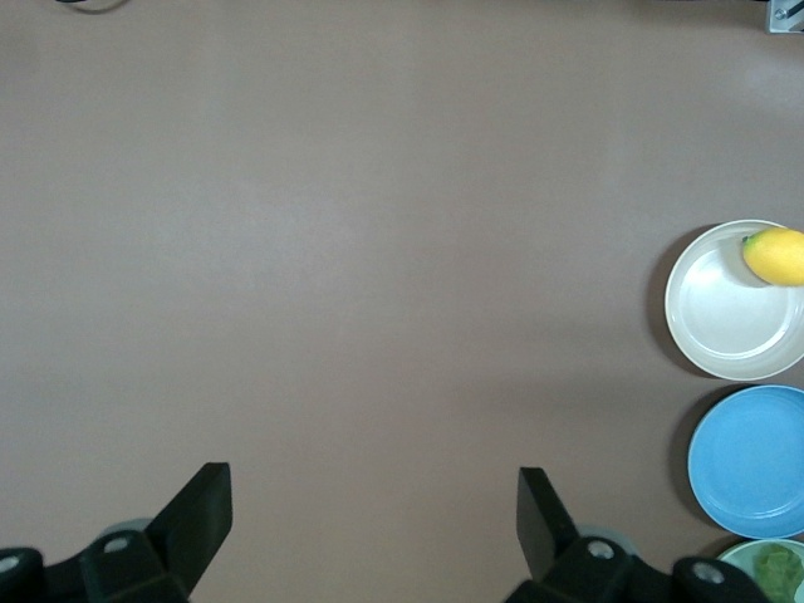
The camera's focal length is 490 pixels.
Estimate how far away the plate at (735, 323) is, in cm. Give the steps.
Physical size: about 19.6 cm
Edges: (734, 221), (734, 380)
Size in pixels = 380 - 221 = 159 px
Distance from the camera = focal length * physical size / size in pixels = 490 * 19.6 / 159 = 60.4 cm
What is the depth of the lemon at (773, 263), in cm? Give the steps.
Physical size: about 6.5 cm
Edges: (773, 228), (773, 283)
Size in pixels = 283 - 228 = 55 px
Distance from the camera = focal length * physical size / size in pixels = 490 * 6.5 / 55 = 57.9 cm
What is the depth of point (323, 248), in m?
0.623
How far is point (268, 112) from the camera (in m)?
0.614
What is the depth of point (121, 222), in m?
0.628
